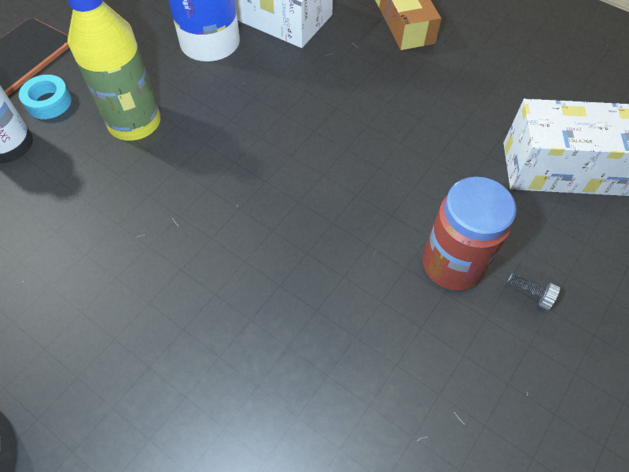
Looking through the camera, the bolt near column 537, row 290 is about 51.2cm away.
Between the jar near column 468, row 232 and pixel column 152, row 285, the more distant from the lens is pixel column 152, row 285.
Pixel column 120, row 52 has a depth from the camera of 52.4cm.
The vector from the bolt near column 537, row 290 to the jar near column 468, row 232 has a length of 12.2cm.
